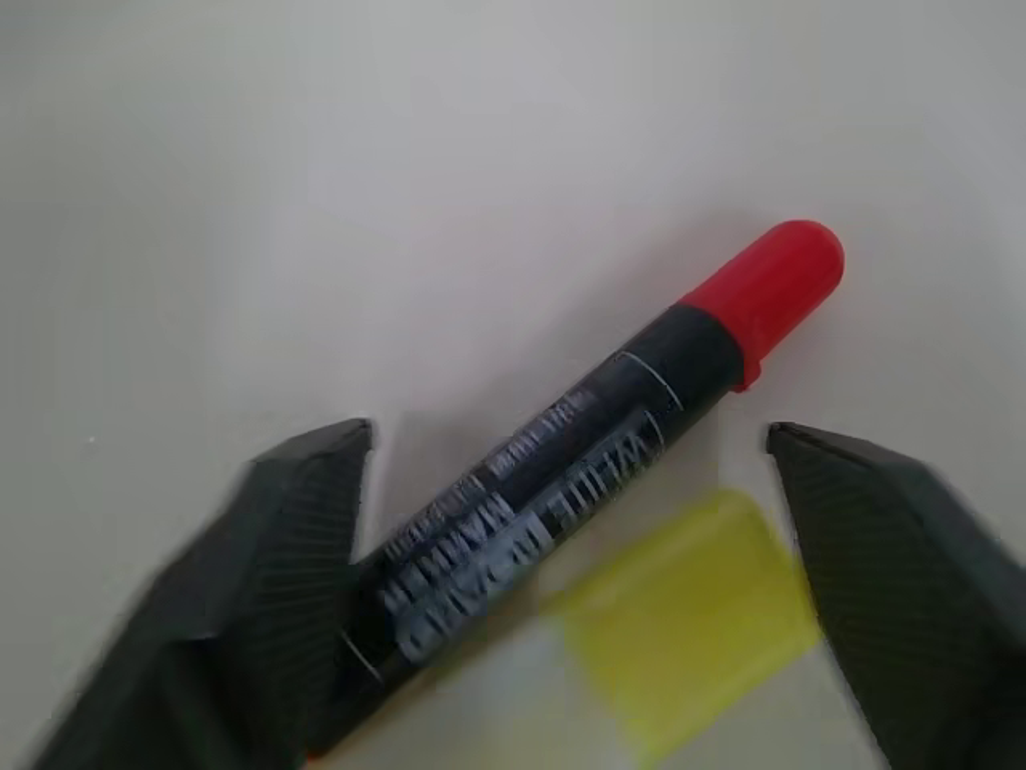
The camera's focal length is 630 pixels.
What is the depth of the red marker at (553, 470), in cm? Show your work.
Actual span ≈ 1.8 cm
Edges: (519, 431), (591, 515)
Span in the image = √((591 - 519)² + (515 - 431)²) = 111 px
Depth = focal length · actual span / span in the image = 630 · 1.8 / 111 = 10.2 cm
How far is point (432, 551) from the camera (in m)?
0.095
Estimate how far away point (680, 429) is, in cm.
10.6
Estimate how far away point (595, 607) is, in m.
0.104
